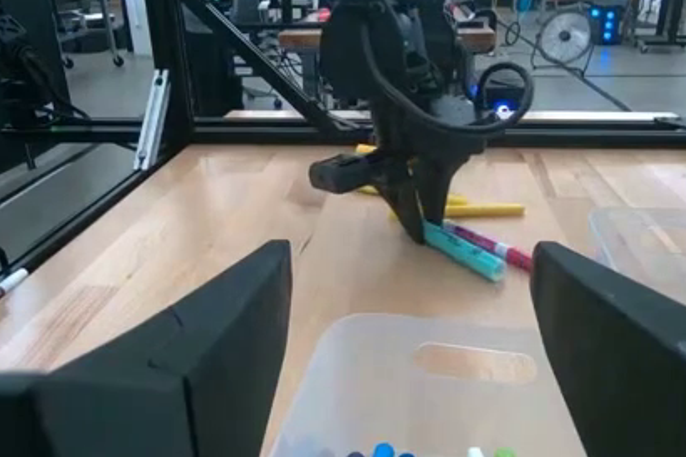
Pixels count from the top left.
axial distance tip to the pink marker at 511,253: 32.1 centimeters
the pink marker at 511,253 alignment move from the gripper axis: Right 13.0 centimeters; down 16.6 centimeters
